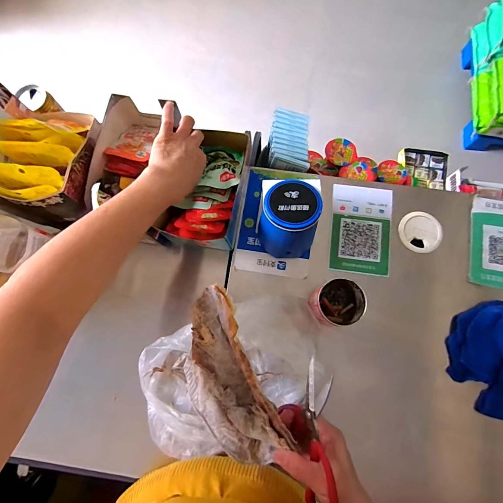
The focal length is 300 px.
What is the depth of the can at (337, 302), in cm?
43.2
